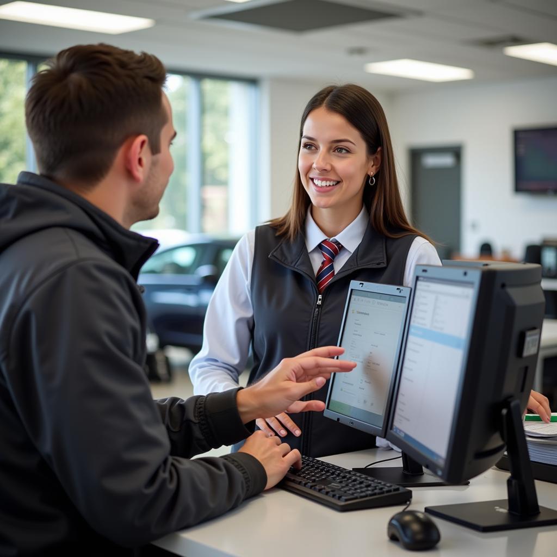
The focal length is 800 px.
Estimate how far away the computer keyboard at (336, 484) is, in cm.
158.6
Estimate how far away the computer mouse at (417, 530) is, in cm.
132.6
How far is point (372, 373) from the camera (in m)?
1.729
